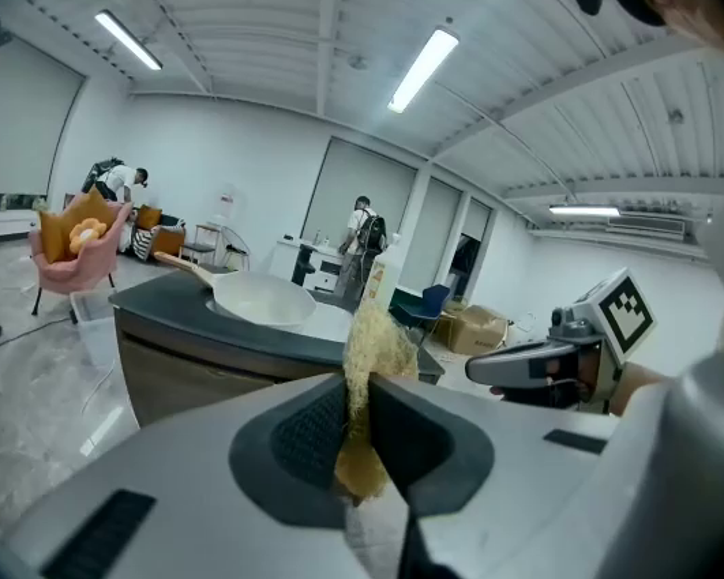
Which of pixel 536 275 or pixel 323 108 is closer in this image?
pixel 323 108

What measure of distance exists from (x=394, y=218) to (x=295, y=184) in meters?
1.800

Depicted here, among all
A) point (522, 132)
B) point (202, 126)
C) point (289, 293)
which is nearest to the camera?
point (289, 293)

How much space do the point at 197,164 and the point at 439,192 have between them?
431.1 centimetres

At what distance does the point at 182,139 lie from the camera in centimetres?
219.4

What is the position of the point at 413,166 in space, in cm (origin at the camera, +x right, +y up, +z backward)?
(94.8, 218.0, -326.9)

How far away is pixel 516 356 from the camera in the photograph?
0.163m

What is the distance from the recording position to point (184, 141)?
7.275ft

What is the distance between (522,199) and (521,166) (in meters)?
0.846

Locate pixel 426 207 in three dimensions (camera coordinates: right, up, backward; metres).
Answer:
(1.199, 1.502, -3.559)

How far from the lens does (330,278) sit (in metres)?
2.909

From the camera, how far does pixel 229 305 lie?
54.9 cm

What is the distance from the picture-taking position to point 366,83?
5.989ft

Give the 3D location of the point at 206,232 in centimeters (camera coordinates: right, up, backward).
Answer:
(-226.3, 81.0, -247.4)

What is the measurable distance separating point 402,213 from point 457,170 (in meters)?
1.285

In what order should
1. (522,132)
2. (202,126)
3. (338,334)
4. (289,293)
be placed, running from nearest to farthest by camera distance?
1. (338,334)
2. (289,293)
3. (522,132)
4. (202,126)

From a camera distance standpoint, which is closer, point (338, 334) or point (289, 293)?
point (338, 334)

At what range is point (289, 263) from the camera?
2.715 metres

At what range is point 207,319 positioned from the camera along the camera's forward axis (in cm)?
39.8

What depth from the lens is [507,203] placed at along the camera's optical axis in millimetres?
3561

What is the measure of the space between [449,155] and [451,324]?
273.7cm

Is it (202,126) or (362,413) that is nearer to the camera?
(362,413)

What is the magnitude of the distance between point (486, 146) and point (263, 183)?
339.1 cm
